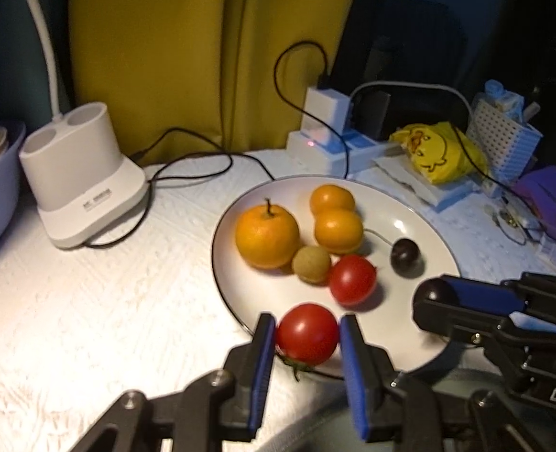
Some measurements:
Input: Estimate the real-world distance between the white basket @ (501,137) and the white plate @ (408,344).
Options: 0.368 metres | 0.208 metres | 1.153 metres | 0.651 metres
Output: 0.368 metres
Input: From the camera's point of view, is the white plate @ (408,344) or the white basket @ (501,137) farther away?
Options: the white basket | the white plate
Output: the white basket
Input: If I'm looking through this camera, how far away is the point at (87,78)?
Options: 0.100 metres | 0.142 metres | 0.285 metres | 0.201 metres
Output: 0.201 metres
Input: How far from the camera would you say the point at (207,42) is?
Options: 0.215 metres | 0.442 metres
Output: 0.215 metres
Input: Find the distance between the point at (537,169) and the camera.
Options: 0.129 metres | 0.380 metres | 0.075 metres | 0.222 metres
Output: 0.380 metres
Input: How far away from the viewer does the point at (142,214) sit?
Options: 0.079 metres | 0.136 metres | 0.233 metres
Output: 0.233 metres
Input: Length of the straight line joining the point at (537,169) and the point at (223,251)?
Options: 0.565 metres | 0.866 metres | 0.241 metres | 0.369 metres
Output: 0.565 metres
